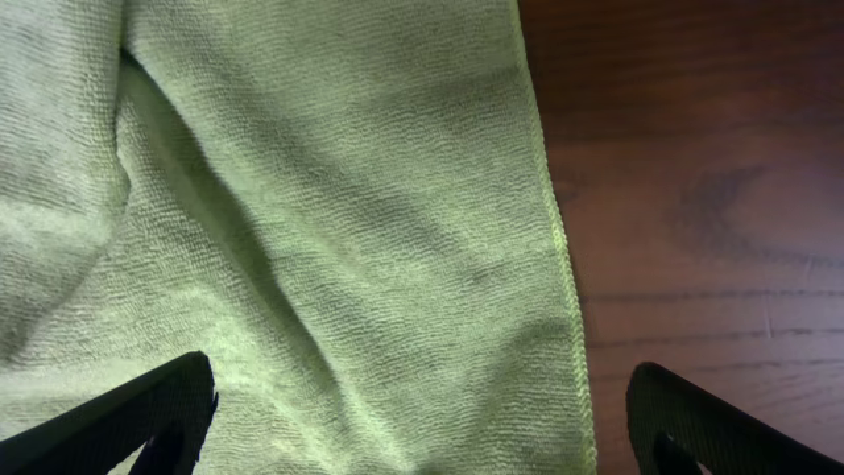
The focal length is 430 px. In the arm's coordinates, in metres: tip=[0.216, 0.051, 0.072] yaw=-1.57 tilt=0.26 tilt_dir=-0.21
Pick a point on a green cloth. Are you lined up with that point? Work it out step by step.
Green cloth: pixel (280, 209)
Spot straight below the gripper: (408, 282)
Gap right in the picture ≈ -0.051 m
Gap up in the picture ≈ 0.031 m
Picture right, in the arm's axes = (cos(yaw), sin(yaw)) = (cos(-1.57), sin(-1.57)) = (0.001, -1.000)
Picture up, in the arm's axes = (-sin(yaw), cos(yaw)) = (1.000, 0.001)
Move = gap right × picture right + gap up × picture up = -0.051 × (0.001, -1.000) + 0.031 × (1.000, 0.001) = (0.031, 0.051) m
New position = tip + move = (0.216, 0.051) + (0.031, 0.051) = (0.247, 0.102) m
Distance to move = √(0.031² + 0.051²) = 0.060 m
Lined up (within 0.02 m)? 0.060 ≥ 0.02, so no
